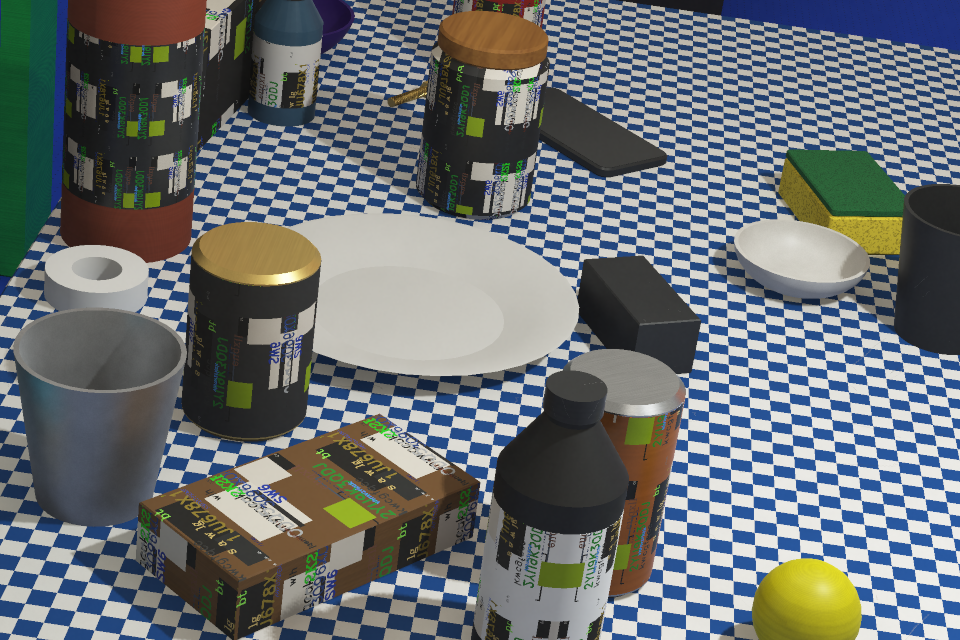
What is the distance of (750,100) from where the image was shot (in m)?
1.843

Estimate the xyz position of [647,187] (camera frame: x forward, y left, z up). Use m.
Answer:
(1.663, -0.127, 0.100)

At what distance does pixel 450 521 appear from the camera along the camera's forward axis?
1199 mm

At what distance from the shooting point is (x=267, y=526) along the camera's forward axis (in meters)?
1.139

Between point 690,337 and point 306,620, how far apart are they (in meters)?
0.376

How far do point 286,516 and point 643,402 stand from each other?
0.196m

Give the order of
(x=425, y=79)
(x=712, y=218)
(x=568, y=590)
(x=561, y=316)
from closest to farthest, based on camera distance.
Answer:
(x=568, y=590), (x=561, y=316), (x=712, y=218), (x=425, y=79)

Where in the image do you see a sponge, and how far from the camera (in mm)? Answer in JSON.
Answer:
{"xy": [845, 196], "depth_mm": 1600}

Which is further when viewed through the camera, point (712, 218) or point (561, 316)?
point (712, 218)

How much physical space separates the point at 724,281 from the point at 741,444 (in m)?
0.219

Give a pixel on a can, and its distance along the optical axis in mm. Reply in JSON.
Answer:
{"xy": [250, 330], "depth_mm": 1240}

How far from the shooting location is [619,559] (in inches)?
46.04

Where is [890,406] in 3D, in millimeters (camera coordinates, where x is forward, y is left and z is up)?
(1410, -263, -56)

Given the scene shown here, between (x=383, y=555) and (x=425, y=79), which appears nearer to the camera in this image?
(x=383, y=555)

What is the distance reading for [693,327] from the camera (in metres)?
1.398

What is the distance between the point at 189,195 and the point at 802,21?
9.447ft

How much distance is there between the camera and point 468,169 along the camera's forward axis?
5.095 ft

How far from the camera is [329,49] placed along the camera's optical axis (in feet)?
5.870

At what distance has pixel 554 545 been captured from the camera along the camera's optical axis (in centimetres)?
106.7
